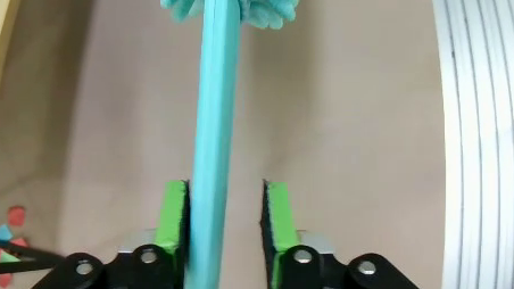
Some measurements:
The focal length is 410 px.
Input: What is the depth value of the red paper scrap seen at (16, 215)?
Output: 0.428 m
